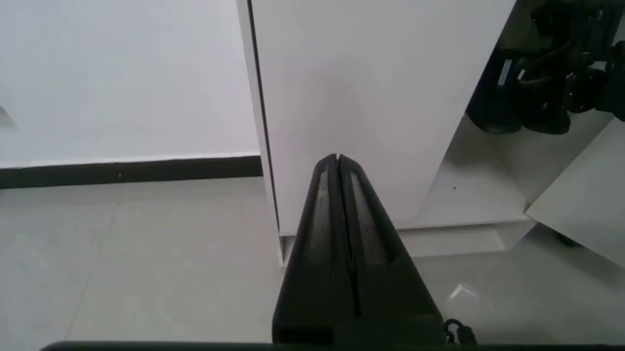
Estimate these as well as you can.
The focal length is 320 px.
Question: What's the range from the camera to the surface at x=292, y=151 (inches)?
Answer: It's 12.8 in away.

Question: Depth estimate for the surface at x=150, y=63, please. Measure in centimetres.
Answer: It's 47.0 cm away.

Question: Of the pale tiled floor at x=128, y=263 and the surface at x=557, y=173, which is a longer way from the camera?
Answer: That would be the pale tiled floor at x=128, y=263.

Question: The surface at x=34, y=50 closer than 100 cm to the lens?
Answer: yes

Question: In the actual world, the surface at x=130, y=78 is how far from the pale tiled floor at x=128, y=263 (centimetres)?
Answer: About 30.9 cm, straight-line.

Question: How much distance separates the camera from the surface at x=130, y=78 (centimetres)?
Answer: It's roughly 48.4 cm from the lens.

